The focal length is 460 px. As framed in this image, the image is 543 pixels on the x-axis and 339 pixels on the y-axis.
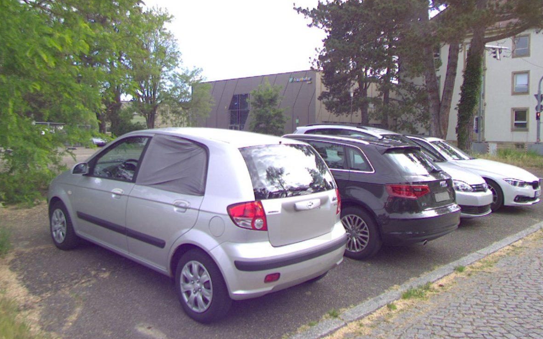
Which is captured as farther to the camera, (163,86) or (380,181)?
(163,86)

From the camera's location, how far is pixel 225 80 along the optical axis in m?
74.7

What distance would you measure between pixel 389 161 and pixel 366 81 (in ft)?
140

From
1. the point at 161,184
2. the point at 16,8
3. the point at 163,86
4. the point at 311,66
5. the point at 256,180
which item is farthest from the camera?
the point at 163,86

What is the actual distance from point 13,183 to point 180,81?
4068 centimetres

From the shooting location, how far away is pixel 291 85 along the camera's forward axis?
65.8 meters

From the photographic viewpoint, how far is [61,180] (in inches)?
204

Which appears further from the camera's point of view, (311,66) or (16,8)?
(311,66)

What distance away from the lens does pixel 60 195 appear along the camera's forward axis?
204 inches

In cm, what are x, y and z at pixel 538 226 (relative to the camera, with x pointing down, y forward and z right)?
(93, 862, 460)

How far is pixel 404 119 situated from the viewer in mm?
47741

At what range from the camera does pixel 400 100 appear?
48370mm

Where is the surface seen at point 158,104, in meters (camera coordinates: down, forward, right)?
(-6.08, 43.42, -11.03)

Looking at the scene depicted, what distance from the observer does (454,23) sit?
18.5 m

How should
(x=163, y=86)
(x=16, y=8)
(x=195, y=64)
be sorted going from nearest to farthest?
(x=16, y=8), (x=195, y=64), (x=163, y=86)

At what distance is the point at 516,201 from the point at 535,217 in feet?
1.33

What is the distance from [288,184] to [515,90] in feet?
163

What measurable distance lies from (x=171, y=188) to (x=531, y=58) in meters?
50.4

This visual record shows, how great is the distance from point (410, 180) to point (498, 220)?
4122 millimetres

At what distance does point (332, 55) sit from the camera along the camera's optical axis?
912 inches

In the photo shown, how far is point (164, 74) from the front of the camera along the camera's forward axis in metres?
44.3

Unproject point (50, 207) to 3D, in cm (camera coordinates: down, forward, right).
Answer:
(46, 541, -271)
